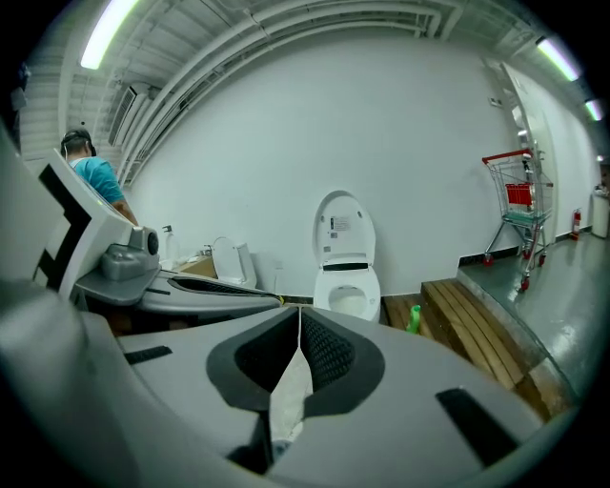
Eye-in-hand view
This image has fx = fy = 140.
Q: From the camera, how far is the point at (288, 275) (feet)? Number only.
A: 4
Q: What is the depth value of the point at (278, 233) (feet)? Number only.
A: 4
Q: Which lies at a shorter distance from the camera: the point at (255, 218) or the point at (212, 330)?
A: point at (212, 330)
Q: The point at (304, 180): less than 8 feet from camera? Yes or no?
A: yes
